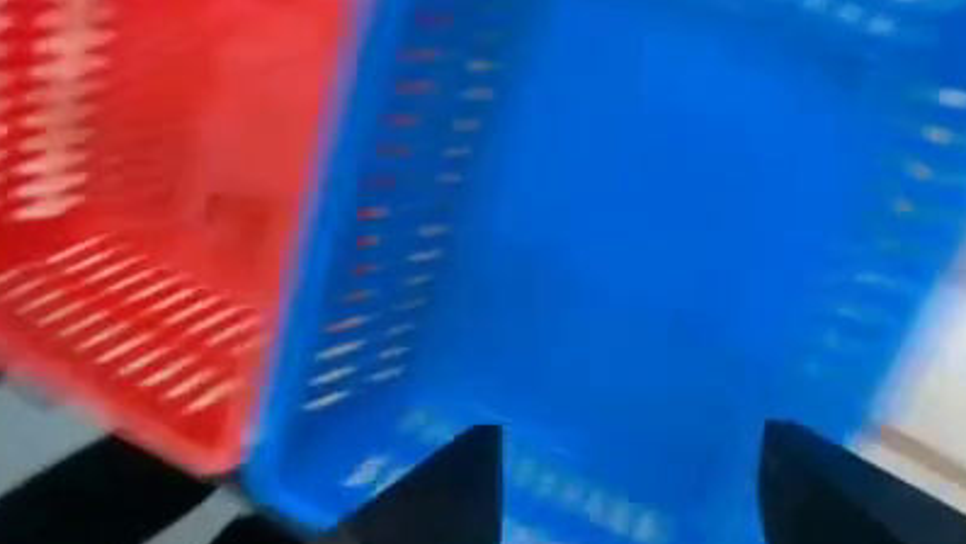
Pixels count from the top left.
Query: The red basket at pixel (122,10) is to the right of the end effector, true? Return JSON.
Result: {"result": false}
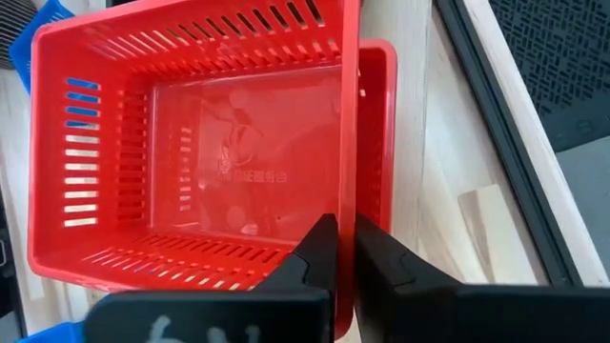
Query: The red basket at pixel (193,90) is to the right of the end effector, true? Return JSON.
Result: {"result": false}
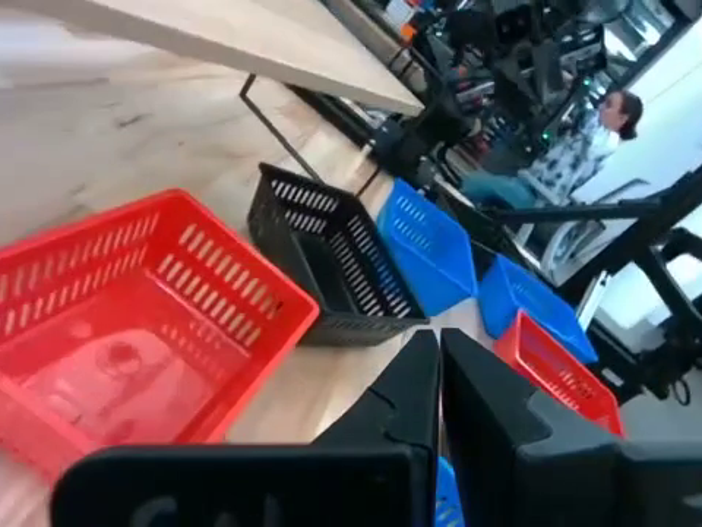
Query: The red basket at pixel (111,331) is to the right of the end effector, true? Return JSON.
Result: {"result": false}
